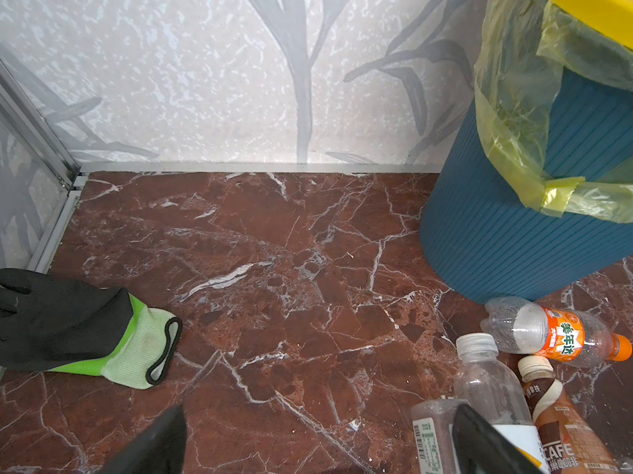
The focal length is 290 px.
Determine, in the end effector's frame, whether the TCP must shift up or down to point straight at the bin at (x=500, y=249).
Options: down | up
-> down
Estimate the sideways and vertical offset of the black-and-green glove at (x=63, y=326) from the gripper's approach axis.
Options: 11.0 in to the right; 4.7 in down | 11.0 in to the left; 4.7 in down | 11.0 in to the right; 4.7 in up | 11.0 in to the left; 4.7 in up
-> 11.0 in to the left; 4.7 in down
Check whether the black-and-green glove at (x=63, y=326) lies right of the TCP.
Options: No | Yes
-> No
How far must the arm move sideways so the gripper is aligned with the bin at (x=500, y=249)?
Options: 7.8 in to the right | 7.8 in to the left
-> 7.8 in to the right
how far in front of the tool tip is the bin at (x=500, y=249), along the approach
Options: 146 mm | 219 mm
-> 219 mm
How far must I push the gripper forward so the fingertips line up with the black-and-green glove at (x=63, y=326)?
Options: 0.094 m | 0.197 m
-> 0.197 m
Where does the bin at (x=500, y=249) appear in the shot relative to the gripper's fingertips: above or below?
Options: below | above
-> above
